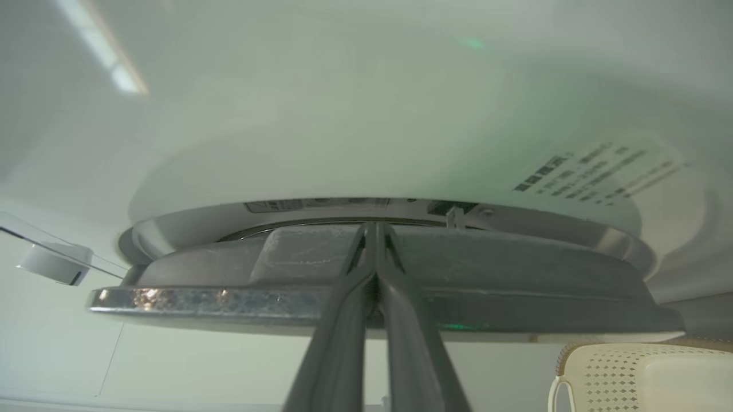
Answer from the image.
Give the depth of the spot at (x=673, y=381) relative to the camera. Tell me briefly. It's about 36cm away.
